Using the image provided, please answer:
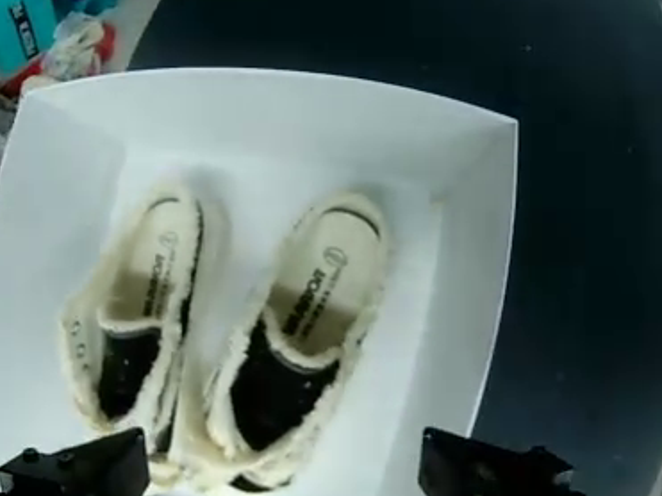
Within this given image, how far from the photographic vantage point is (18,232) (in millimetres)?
189

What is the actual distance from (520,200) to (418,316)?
13.7 cm

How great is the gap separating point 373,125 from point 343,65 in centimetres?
14.5

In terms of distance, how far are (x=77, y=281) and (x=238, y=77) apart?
0.723 ft

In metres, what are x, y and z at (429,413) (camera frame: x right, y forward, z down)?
(0.064, 0.214, 0.100)

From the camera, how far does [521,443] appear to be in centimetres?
27.4

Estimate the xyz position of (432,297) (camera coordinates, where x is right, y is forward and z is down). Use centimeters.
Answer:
(8.0, 28.8, 3.7)

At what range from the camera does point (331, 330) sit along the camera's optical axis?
0.26 meters

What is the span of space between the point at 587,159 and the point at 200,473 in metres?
0.43

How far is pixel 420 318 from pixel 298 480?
171 mm

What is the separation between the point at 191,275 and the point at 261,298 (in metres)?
0.07

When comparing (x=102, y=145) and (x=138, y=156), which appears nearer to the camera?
(x=102, y=145)

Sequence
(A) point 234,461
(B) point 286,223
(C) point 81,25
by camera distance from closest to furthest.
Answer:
(A) point 234,461 → (B) point 286,223 → (C) point 81,25

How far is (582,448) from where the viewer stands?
0.27m

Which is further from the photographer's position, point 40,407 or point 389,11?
point 389,11

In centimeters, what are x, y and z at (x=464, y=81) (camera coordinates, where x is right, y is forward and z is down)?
(12.6, 31.2, -15.7)

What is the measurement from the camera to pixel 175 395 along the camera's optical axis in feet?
0.81

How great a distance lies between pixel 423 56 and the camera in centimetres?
31.6

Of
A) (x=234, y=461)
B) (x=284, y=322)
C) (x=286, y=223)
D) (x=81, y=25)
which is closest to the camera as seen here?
(x=234, y=461)

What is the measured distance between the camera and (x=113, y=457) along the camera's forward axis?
69 millimetres

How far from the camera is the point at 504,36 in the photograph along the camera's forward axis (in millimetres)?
317

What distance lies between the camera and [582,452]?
0.27m

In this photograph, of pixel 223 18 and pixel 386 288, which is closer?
pixel 386 288
